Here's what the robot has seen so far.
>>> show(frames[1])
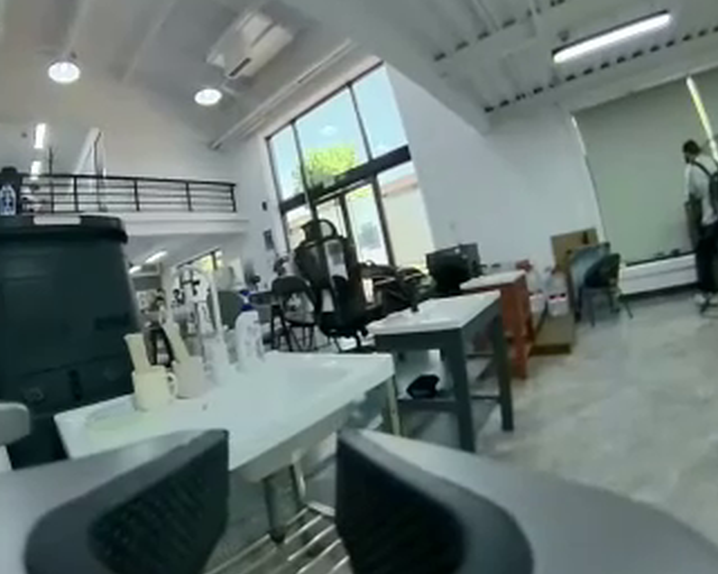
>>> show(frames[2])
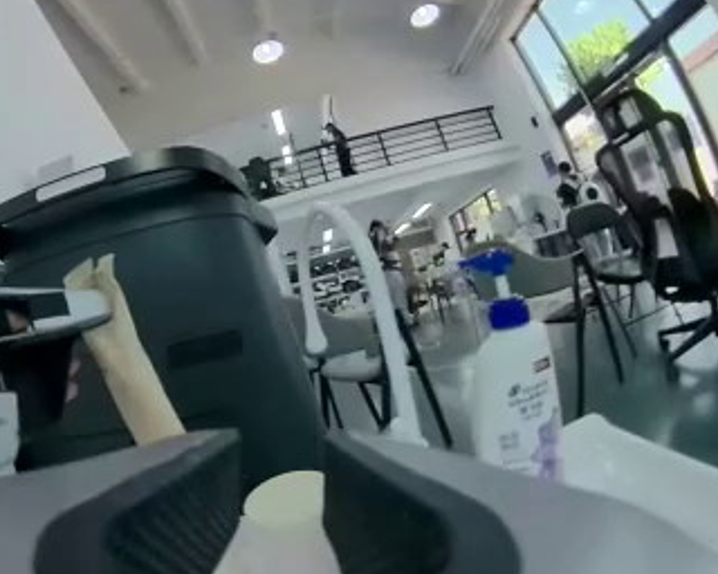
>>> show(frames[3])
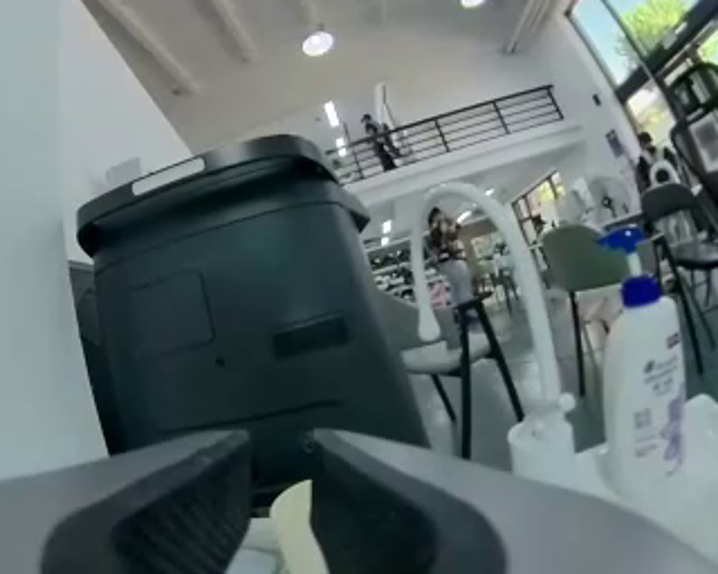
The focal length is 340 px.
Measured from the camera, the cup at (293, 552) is 0.26 meters away.
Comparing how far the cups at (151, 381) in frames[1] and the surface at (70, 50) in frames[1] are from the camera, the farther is the surface at (70, 50) in frames[1].
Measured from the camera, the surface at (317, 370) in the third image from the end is 0.91 meters away.
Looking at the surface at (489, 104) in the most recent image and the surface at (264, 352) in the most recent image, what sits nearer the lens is the surface at (264, 352) in the most recent image.
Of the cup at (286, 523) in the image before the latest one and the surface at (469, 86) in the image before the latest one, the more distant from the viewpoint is the surface at (469, 86) in the image before the latest one.
